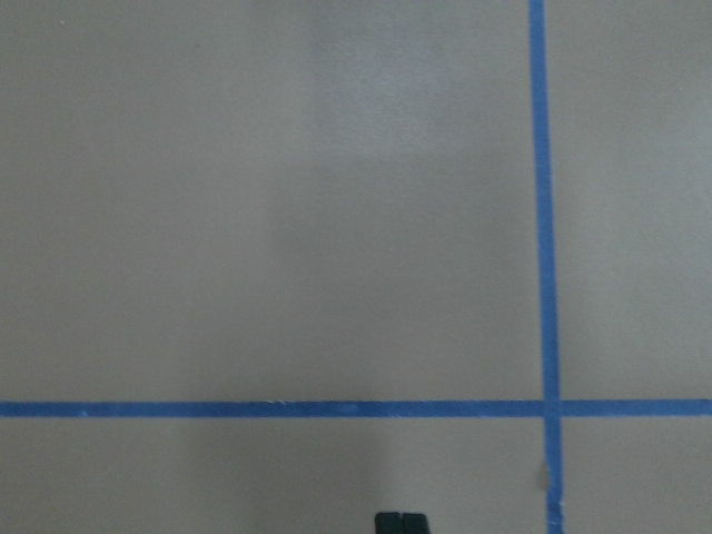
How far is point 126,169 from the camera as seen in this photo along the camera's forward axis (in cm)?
33.1

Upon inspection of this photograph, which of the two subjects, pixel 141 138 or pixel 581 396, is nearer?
pixel 581 396

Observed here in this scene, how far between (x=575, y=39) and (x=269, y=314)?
0.258 meters

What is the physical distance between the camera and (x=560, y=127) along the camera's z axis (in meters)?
0.320

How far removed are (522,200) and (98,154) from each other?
0.272m

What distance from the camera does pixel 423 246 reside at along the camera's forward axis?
0.324 meters

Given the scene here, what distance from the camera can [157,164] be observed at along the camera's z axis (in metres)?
0.330

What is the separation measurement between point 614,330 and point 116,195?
0.324 metres

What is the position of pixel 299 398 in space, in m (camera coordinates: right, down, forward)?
(-0.036, 0.082, 0.318)

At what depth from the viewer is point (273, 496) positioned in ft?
1.040

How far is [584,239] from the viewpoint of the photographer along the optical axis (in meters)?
0.319

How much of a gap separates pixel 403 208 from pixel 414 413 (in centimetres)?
12.7

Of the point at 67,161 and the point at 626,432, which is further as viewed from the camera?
the point at 67,161

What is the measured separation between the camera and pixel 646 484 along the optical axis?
0.307 meters

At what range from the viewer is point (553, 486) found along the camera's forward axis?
30.6 cm

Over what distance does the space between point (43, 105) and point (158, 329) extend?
16.5 cm

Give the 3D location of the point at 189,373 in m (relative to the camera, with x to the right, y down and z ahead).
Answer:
(-0.105, 0.067, 0.322)

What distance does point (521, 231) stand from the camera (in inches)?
12.59

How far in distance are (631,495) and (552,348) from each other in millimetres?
98

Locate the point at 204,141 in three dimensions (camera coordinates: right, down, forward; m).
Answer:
(-0.098, -0.079, 0.329)
